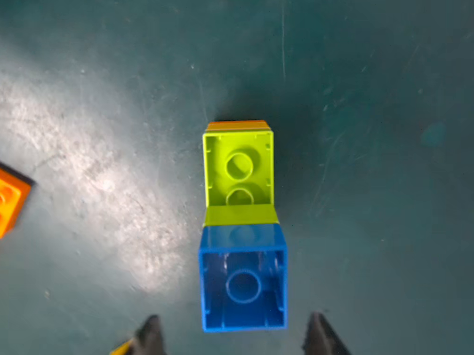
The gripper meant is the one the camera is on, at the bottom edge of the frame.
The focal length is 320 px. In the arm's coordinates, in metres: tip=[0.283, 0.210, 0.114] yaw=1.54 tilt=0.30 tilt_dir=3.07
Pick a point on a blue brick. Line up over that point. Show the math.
Blue brick: at (242, 278)
Going straight down, the gripper lands at: (229, 278)
Gap right in the image ≈ 0.005 m
Gap up in the image ≈ -0.001 m
Image right, in the arm's axes = (cos(yaw), sin(yaw)) = (cos(1.54), sin(1.54)) = (0.031, 1.000)
Image up, in the arm's axes = (-sin(yaw), cos(yaw)) = (-1.000, 0.031)
Move = gap right × image right + gap up × image up = 0.005 × (0.031, 1.000) + (-0.001) × (-1.000, 0.031) = (0.001, 0.005) m
New position = tip + move = (0.283, 0.210) + (0.001, 0.005) = (0.284, 0.215) m
Length of the move = √(0.001² + 0.005²) = 0.005 m
Lined up already (within 0.02 m)? 0.005 < 0.02, so yes
